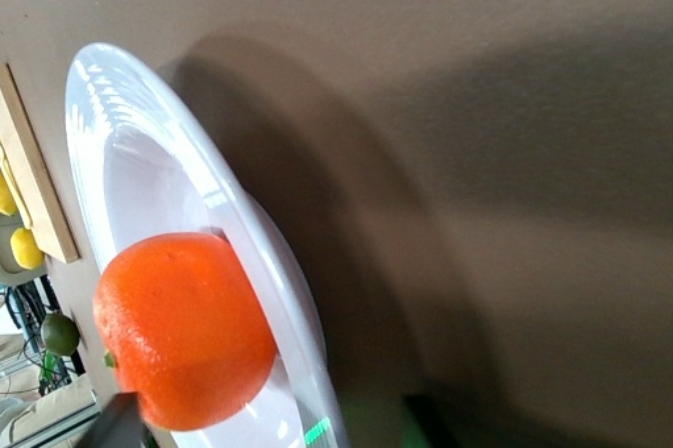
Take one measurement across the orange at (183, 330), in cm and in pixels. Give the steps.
Physical size ≈ 7.0 cm
Edge pixels: (145, 240), (221, 420)
Apparent size = √((221 − 145)² + (420 − 240)²) = 195 px
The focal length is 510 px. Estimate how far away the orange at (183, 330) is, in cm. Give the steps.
Distance = focal length × physical size ÷ apparent size = 510 × 7.0 ÷ 195 = 18.3 cm
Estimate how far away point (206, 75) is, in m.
0.182
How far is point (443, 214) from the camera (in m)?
0.112
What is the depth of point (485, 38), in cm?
9.0
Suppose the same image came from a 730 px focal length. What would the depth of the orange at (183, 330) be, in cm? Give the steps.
Distance = focal length × physical size ÷ apparent size = 730 × 7.0 ÷ 195 = 26.2 cm
